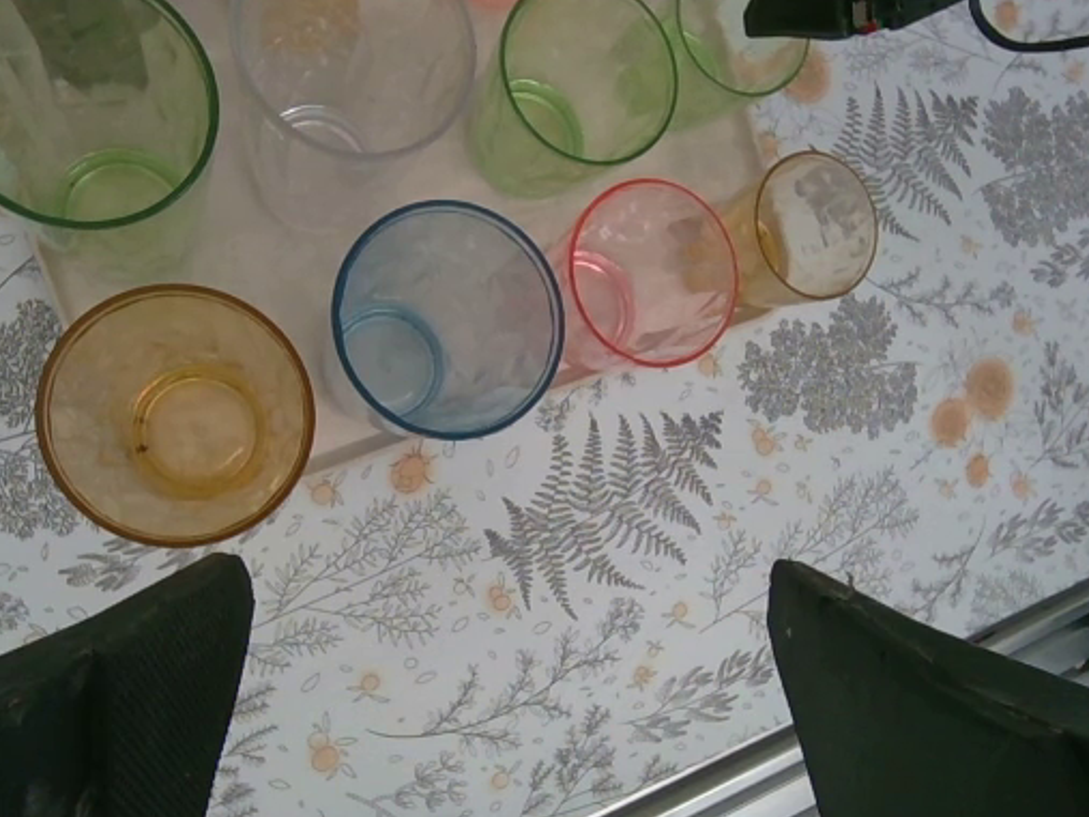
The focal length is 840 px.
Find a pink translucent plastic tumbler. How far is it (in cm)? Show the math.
Position in the image: (647, 256)
Edge pixels: (634, 181), (658, 367)
Size in pixels = √((658 − 634)² + (367 − 181)²) = 188 px
Real size ≈ 9.5 cm
Distance = focal length × real size / size in pixels = 840 × 9.5 / 188 = 42.4 cm
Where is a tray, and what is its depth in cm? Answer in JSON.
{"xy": [271, 263], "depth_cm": 40.8}
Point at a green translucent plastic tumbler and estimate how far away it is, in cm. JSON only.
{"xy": [69, 102], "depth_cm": 32.6}
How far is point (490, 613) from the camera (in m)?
0.443
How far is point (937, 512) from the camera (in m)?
0.535
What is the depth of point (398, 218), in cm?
28.7
